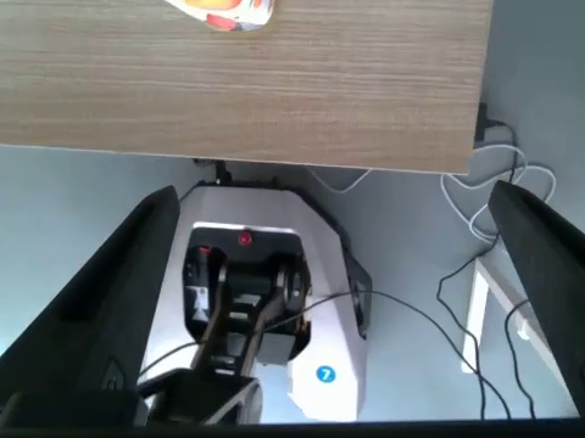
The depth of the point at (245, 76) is 13.6 in.
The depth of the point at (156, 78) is 14.3 in.
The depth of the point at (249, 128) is 13.9 in.
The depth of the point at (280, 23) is 13.1 in.
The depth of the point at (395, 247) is 42.7 in.
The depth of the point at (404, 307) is 44.1 in.
